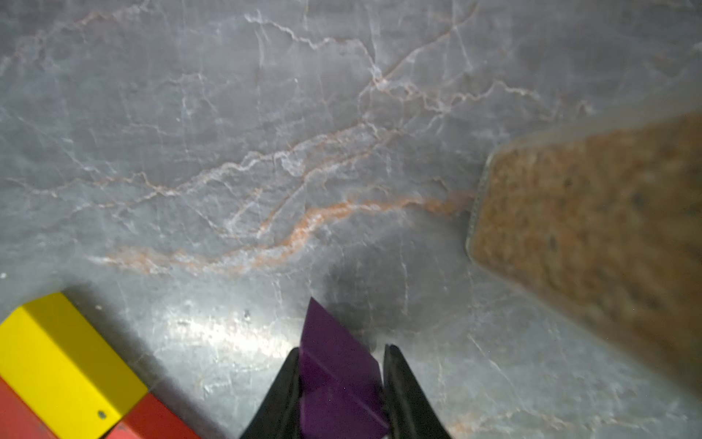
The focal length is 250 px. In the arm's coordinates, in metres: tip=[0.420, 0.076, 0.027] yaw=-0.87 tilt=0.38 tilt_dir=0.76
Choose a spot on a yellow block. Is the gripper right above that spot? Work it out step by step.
Yellow block: pixel (62, 368)
Where the gripper would land: (345, 359)
Offset right in the picture ≈ -0.120 m
Offset up in the picture ≈ -0.010 m
Picture right, in the arm's axes = (cos(yaw), sin(yaw)) = (cos(-0.87), sin(-0.87)) = (0.645, -0.764)
Picture up, in the arm's axes = (-sin(yaw), cos(yaw)) = (0.764, 0.645)
Move = offset right * picture right + offset up * picture up = -0.120 * (0.645, -0.764) + (-0.010) * (0.764, 0.645) = (-0.085, 0.085) m
Goal = tip + move = (0.420, 0.076) + (-0.085, 0.085) = (0.335, 0.161) m
Length of the move = sqrt((-0.085)^2 + 0.085^2) = 0.120 m
Lined up (within 0.02 m)? 0.120 >= 0.02, so no
